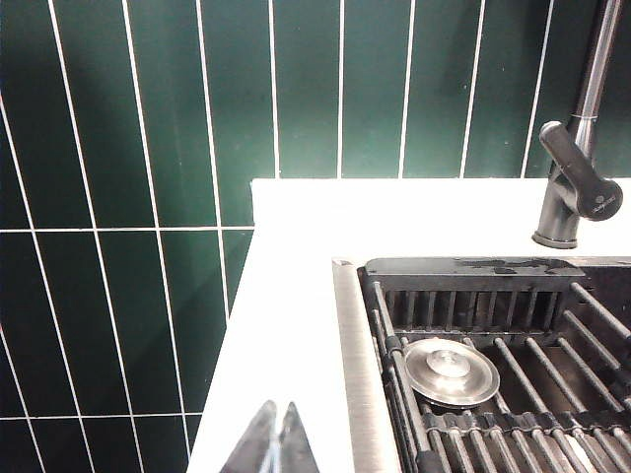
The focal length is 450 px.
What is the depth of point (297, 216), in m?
0.568
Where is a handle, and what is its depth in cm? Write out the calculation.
Location: (593, 196)
Endpoints: (539, 137), (612, 216)
Size in the image = sqrt((612 - 539)**2 + (216 - 137)**2) = 108 px
Actual size ~ 10.7 cm
Distance = focal length * actual size / size in the image = 450 * 10.7 / 108 = 44.6 cm
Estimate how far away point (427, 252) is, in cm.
50.0
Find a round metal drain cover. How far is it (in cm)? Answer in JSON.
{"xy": [448, 371], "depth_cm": 38.0}
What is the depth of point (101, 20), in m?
0.488
